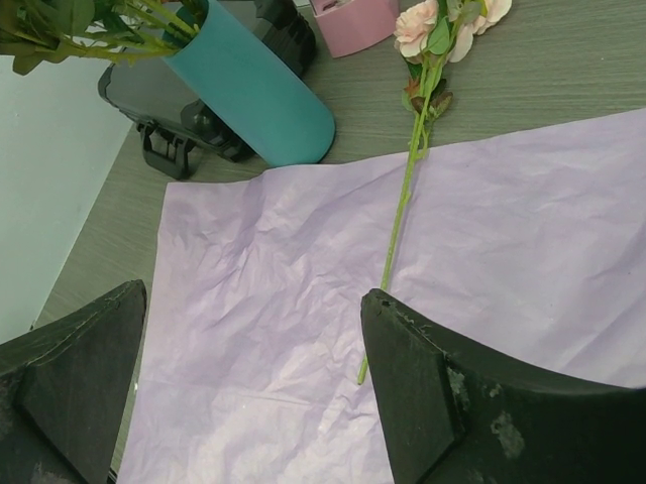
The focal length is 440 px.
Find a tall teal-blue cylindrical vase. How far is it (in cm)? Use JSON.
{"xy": [237, 76], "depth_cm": 42.7}
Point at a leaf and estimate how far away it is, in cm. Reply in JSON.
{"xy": [440, 35], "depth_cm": 44.9}
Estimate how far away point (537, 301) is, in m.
0.340
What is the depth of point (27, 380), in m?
0.074
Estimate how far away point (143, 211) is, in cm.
71.6
